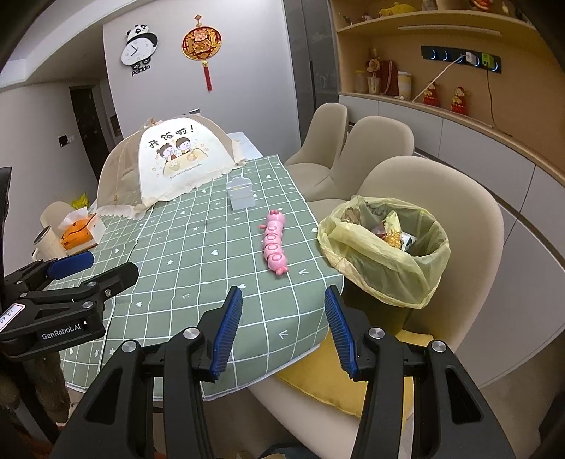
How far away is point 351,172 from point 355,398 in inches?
37.23

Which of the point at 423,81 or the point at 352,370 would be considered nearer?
the point at 352,370

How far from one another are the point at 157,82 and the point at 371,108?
1888 mm

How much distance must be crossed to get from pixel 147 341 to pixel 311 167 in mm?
1424

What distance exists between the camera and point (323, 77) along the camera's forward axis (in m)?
1.312

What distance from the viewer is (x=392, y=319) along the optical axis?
0.394 metres

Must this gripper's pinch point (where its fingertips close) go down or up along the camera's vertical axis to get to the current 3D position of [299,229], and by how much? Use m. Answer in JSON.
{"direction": "up", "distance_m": 0.052}

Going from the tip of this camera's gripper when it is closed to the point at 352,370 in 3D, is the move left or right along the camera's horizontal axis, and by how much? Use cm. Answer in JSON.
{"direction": "right", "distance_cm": 2.5}

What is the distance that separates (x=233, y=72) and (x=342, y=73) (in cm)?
112.2

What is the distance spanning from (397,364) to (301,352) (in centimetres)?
30.7

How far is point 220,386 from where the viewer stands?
0.760 feet

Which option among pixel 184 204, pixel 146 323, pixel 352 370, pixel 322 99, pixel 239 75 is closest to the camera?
pixel 352 370

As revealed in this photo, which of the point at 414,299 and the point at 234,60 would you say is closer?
the point at 414,299

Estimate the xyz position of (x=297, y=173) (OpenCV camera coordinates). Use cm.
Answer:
(10.0, -42.7, 141.8)

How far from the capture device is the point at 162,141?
607 millimetres

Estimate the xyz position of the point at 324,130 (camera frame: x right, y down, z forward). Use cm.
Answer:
(27.7, -70.0, 129.5)

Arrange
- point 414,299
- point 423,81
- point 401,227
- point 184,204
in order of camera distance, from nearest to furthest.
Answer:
1. point 414,299
2. point 401,227
3. point 184,204
4. point 423,81

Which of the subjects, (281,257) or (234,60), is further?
(234,60)

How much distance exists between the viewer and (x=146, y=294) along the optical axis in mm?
334

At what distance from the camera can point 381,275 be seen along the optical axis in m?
0.312

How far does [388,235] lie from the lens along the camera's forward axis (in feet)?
1.259

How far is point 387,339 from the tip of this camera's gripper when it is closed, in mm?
68

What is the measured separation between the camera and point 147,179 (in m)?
0.572

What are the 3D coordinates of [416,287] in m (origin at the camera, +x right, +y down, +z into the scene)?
(0.224, 0.084, 0.307)

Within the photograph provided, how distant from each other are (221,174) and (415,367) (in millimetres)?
737

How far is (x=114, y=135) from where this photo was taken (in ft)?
9.940

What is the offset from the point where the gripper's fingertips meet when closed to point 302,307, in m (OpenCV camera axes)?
(0.027, 0.063, 0.170)
